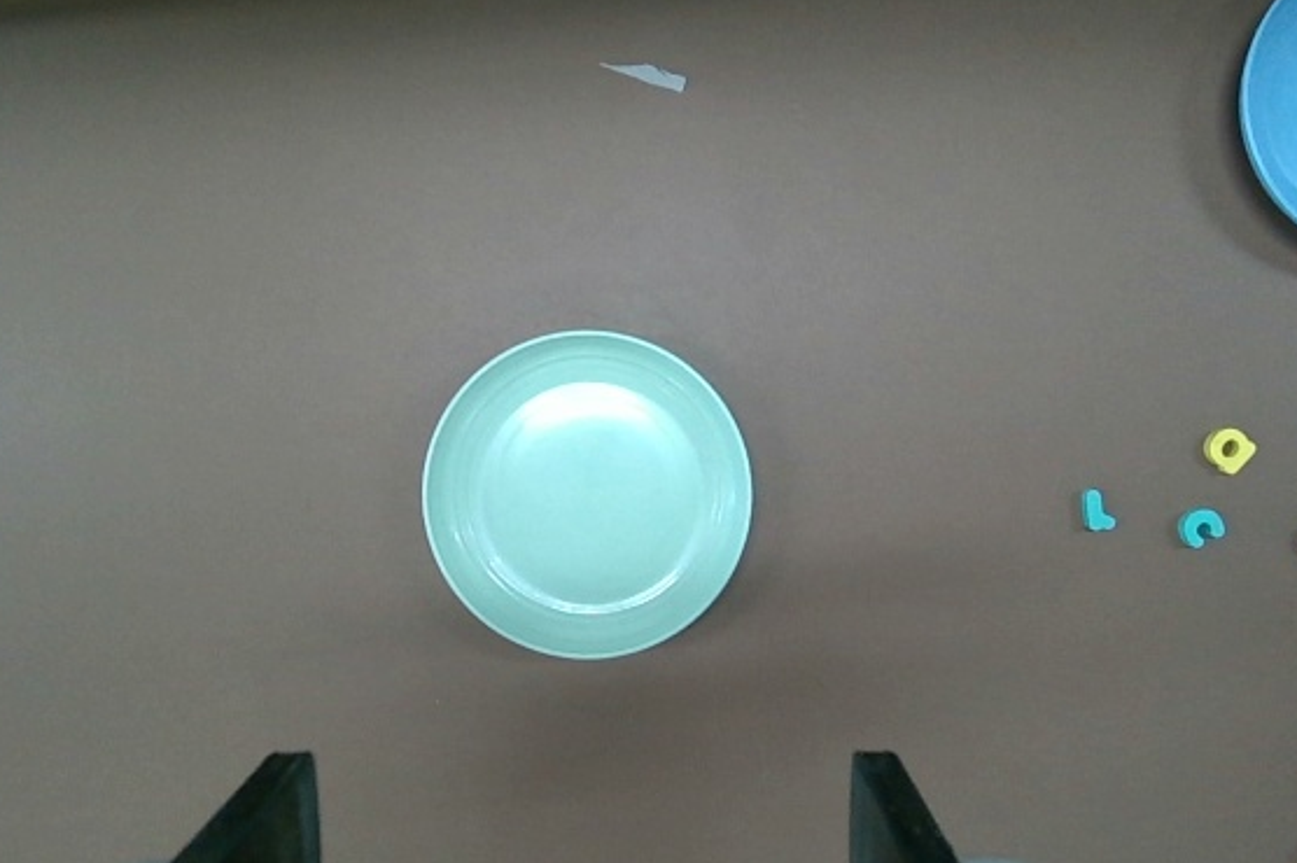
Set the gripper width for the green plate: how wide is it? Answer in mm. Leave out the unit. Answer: 197
